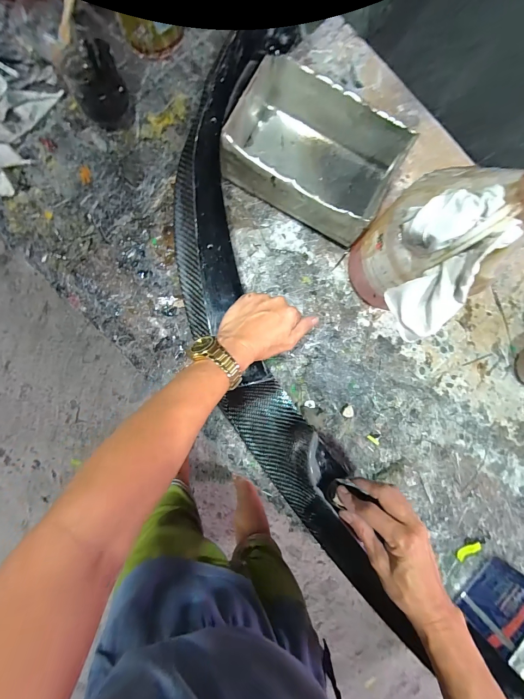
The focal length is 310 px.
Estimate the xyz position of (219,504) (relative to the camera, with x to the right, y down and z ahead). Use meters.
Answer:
(-0.176, 0.636, 1.262)

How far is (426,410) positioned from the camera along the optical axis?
0.540 metres

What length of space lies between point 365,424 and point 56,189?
25.42 inches

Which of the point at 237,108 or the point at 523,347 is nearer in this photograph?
the point at 237,108

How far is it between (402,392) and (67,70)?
2.394 ft

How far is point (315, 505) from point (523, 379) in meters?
0.439

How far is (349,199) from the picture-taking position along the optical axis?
1.755 feet

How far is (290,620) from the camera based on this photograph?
19.02 inches

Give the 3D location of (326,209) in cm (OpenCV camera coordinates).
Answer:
(9.3, -20.2, 44.3)

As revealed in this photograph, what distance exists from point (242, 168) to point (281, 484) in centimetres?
46.6

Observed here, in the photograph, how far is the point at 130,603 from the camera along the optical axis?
449mm

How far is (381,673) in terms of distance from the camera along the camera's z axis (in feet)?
4.264

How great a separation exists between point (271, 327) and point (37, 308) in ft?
4.147

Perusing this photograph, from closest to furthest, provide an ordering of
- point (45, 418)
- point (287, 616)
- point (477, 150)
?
point (287, 616) → point (477, 150) → point (45, 418)

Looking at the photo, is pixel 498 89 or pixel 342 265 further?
pixel 498 89

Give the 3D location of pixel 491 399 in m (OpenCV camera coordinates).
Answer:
(0.412, 0.089, 0.549)

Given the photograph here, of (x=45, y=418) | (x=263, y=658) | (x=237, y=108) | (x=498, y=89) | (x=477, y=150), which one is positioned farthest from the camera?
(x=45, y=418)

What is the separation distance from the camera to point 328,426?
519 millimetres

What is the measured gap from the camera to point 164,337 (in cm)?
49.5

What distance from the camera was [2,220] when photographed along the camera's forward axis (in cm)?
49.4

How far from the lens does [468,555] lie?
0.521 m

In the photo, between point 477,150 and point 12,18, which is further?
point 477,150

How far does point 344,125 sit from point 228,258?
1.031 feet
